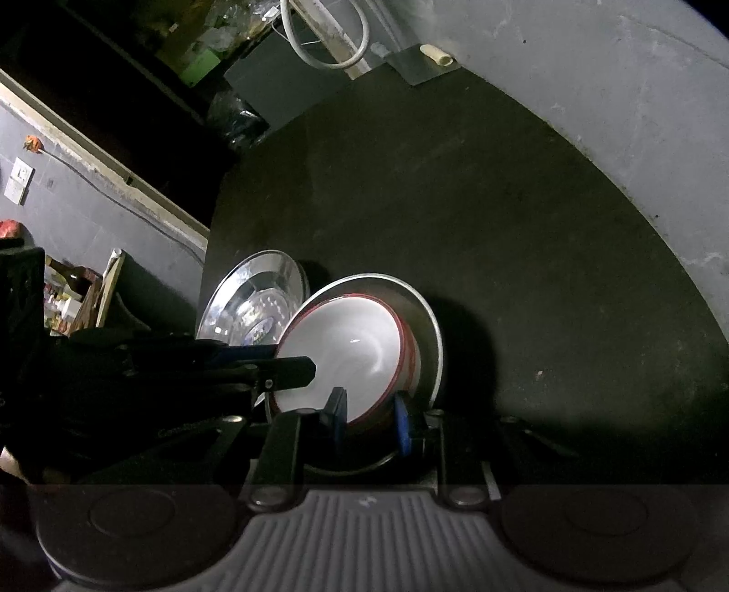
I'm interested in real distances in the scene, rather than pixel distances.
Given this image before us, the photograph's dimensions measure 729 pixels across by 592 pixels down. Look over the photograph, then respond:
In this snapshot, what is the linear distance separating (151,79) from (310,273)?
1811 mm

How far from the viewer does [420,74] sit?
15.43 inches

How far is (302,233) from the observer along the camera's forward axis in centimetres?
35.3

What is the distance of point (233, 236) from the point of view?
17.50 inches

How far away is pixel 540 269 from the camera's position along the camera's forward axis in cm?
20.1

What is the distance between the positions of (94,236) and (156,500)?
118.7 cm

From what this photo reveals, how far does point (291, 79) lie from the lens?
0.931 metres

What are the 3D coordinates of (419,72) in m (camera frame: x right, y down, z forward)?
(0.072, -0.349, 0.394)

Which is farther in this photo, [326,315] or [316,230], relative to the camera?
[316,230]

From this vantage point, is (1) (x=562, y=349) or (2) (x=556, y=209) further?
(2) (x=556, y=209)

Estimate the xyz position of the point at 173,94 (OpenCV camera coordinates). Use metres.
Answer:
(-1.051, -1.173, 1.290)

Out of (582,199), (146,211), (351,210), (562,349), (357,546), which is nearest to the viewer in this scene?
(357,546)

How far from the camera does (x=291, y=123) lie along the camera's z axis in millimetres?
537

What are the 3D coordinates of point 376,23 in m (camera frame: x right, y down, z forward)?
(0.015, -0.637, 0.537)

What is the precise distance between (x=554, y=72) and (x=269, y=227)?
1.169ft

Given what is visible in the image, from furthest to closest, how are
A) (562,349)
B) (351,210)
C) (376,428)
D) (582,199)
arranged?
(351,210) → (582,199) → (562,349) → (376,428)

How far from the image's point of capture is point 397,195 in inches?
11.90

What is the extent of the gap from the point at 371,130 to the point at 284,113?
0.879 meters

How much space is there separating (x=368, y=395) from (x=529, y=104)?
0.314m

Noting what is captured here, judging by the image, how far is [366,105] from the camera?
0.424m

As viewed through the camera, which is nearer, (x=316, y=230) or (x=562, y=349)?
(x=562, y=349)

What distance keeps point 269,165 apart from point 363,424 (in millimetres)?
477

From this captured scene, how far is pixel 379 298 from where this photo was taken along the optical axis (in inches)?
6.71
